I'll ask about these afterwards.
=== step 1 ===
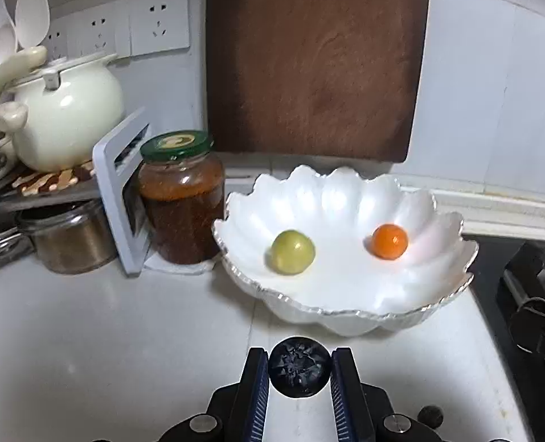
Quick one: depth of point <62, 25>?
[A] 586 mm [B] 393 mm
[B]
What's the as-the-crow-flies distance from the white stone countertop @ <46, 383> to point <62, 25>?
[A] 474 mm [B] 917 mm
[A]
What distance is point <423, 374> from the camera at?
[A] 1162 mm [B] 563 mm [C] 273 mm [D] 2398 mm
[C]
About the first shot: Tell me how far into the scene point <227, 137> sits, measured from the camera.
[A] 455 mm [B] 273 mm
[A]
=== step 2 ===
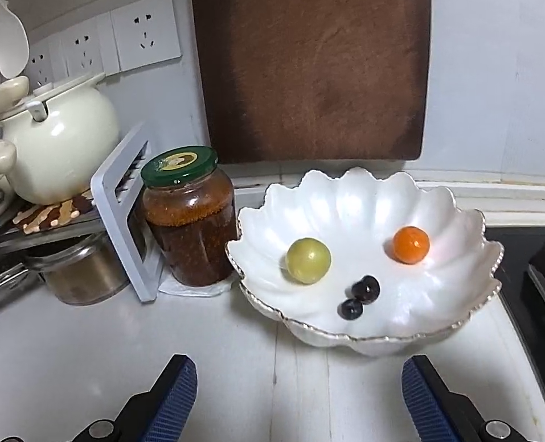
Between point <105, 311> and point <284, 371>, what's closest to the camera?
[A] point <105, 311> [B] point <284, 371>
[B]
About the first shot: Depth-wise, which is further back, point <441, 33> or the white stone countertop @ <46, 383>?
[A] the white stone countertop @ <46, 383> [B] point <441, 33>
[B]
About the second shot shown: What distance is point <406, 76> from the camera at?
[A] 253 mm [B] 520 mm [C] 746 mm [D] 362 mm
[D]
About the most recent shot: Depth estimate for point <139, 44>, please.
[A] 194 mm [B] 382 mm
[B]
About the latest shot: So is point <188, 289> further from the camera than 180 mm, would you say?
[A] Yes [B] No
[A]
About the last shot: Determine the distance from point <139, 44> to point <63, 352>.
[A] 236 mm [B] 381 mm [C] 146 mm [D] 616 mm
[B]
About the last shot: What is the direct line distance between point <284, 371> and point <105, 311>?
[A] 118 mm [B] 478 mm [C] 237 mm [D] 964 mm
[C]
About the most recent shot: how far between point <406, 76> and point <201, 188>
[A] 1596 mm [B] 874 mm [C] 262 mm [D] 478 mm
[C]
